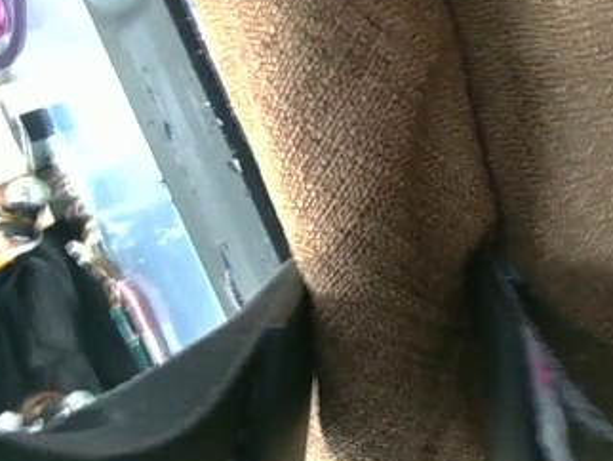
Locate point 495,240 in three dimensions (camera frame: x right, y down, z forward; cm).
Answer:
(3.4, 0.2, 13.1)

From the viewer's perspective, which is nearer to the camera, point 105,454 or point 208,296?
point 105,454

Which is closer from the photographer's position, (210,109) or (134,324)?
(210,109)

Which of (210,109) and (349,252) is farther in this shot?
(210,109)

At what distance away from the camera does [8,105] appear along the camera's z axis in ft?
2.91

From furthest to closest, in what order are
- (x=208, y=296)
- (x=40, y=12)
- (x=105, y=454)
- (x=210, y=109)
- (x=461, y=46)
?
(x=40, y=12), (x=208, y=296), (x=210, y=109), (x=461, y=46), (x=105, y=454)

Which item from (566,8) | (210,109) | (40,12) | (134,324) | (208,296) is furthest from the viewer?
(134,324)

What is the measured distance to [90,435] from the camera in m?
0.07

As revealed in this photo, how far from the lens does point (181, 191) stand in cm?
36.3

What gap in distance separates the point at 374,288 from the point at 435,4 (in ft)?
0.15

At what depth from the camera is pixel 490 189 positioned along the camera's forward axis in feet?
0.42

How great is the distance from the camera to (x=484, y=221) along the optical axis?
126mm

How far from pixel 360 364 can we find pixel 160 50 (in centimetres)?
21.3

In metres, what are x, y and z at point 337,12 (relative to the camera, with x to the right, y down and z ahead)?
(0.005, -0.032, 0.109)

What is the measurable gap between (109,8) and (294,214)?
0.26m

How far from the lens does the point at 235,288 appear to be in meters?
0.34

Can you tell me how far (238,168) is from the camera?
11.11 inches

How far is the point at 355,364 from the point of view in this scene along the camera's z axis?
0.12 m

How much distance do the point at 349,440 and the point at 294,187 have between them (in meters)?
0.04

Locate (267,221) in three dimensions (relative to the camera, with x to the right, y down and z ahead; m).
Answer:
(-0.014, -0.004, 0.280)

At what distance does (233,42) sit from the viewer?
0.12m

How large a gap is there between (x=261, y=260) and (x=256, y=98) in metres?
0.18

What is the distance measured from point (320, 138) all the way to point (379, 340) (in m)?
0.04
